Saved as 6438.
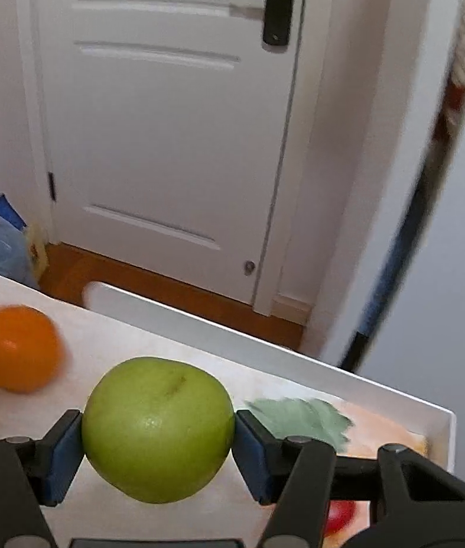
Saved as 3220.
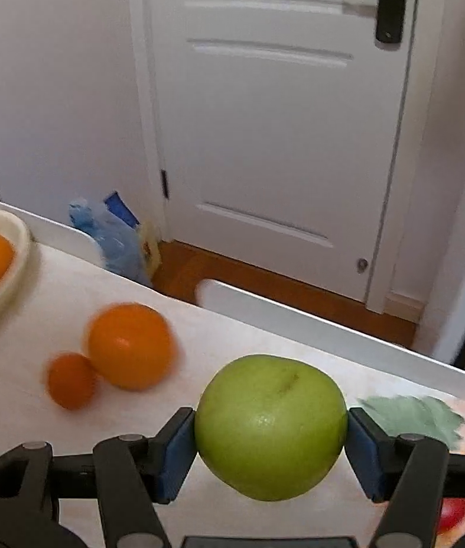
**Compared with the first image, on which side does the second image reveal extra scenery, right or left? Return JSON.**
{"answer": "left"}

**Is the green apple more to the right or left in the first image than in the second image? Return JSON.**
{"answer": "left"}

